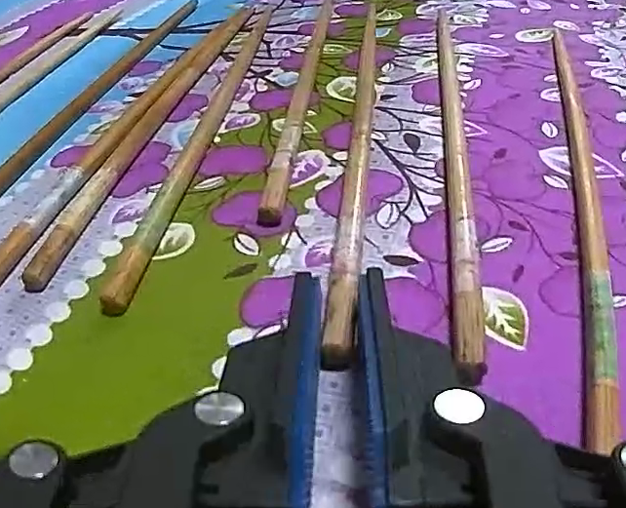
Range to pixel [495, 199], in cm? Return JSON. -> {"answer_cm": 16.6}
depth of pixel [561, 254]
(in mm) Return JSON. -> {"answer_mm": 144}
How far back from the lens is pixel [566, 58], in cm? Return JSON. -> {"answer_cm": 23.2}
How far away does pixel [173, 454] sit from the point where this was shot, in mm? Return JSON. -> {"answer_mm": 75}
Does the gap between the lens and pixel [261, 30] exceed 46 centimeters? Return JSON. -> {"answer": false}
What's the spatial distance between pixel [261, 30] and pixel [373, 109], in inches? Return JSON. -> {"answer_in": 4.2}
